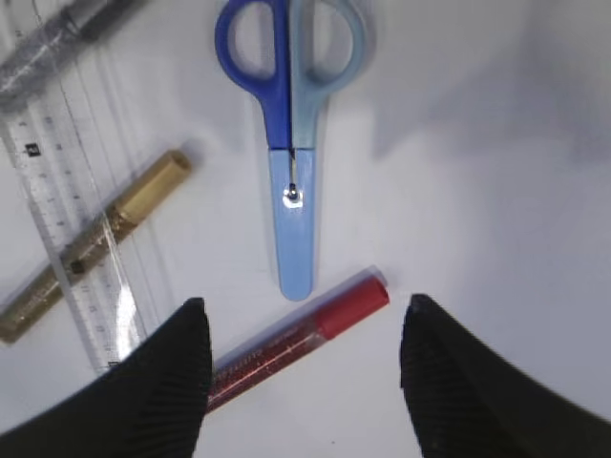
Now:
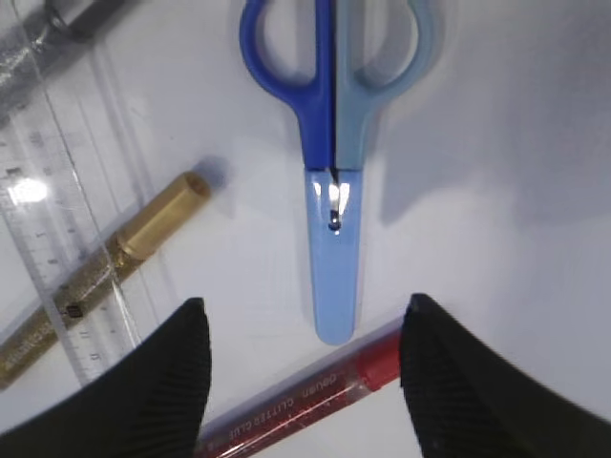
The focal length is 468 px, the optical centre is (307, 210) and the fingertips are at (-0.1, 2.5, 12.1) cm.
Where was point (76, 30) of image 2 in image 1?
[85, 33]
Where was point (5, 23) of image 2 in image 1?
[30, 25]
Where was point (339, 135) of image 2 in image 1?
[295, 120]
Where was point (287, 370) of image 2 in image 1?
[256, 324]
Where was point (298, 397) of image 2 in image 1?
[265, 347]
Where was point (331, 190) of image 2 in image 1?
[290, 166]
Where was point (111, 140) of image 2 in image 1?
[110, 124]
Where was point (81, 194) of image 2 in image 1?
[87, 168]
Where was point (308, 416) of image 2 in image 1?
[274, 364]
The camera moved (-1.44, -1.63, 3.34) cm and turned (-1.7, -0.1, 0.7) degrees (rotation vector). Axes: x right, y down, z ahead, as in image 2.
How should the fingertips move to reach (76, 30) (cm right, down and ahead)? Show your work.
Match in image 1: (85, 33)
Lens distortion: small
With the camera's turn undone = (85, 33) rotated by (1.7, 0.1, -0.7) degrees = (81, 20)
Parallax in y = 20 - 30 = -10 px
Pixels from centre = 20 - 210 = -190 px
Depth = (focal length * move down - pixels from centre * move ahead) / parallax = (468 * (-1.63) - (-190) * 3.34) / (-10) = (-762.84 - (-634.6)) / (-10) = -128.24 / (-10) = 12.8 cm
Right of the camera = (x - centre x) * depth / focal length = (76 - 307) * 12.8 / 468 = -6.3 cm
Down from the camera = (y - centre y) * depth / focal length = (30 - 210) * 12.8 / 468 = -4.9 cm
From the fingertips = (right, down, depth) - fingertips = (-6.3, -4.9, 12.8) - (-0.1, 2.5, 12.1) = (-6.2, -7.4, 0.7) cm
Between the fingers? no
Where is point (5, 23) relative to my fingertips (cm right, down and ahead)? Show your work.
Match in image 1: (30, 25)
Lens distortion: small, but there's too little parallax to triangulate reliably
Estimated depth: about 13.2 cm
Right of the camera = (x - centre x) * depth / focal length = (5 - 307) * 13.2 / 468 = -8.5 cm
Down from the camera = (y - centre y) * depth / focal length = (23 - 210) * 13.2 / 468 = -5.3 cm
From the fingertips = (right, down, depth) - fingertips = (-8.5, -5.3, 13.2) - (-0.1, 2.5, 12.1) = (-8.4, -7.8, 1.1) cm
Between the fingers? no
